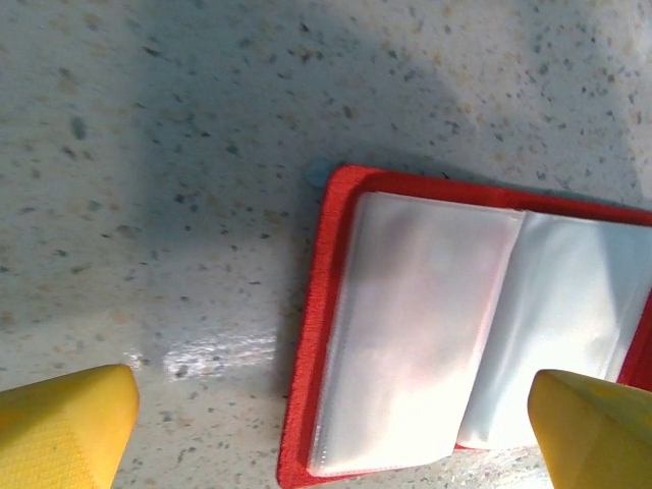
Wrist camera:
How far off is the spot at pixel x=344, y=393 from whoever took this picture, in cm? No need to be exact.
13 cm
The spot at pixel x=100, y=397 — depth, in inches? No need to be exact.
3 in
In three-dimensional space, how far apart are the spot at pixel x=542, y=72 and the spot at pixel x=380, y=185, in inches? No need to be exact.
3 in
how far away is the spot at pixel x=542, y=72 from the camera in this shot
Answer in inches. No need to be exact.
5 in
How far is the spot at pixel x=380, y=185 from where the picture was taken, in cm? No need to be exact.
11 cm
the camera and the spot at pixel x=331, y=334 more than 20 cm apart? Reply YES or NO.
NO
